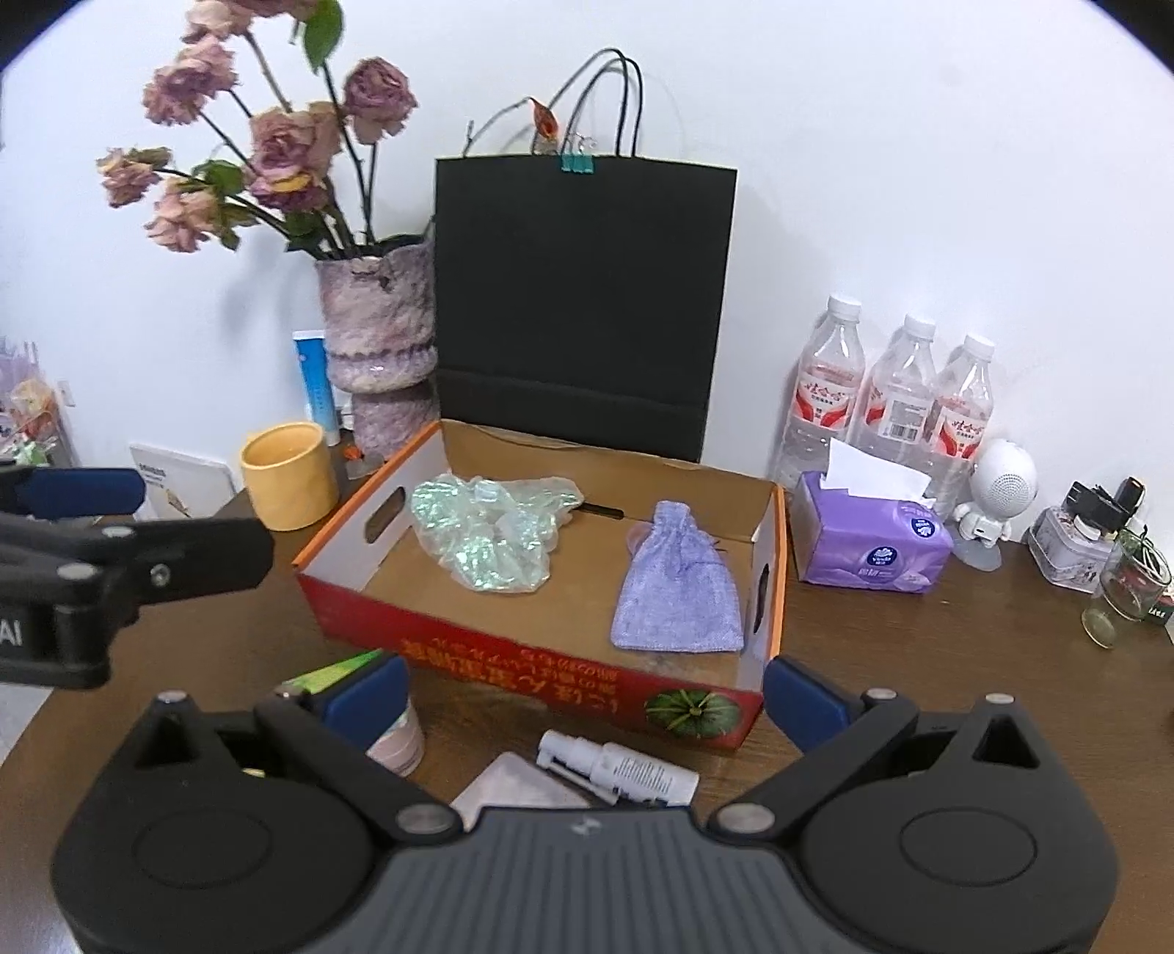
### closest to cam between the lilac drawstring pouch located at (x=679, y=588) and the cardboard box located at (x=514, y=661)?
The cardboard box

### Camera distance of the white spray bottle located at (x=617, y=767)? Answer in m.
0.296 metres

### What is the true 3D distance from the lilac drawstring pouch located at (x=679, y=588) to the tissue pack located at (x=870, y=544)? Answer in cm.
17.3 centimetres

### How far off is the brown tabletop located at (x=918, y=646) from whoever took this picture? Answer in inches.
15.8 inches

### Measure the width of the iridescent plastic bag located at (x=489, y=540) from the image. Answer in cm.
12.1 centimetres

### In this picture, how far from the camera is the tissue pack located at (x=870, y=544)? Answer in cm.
42.2 centimetres

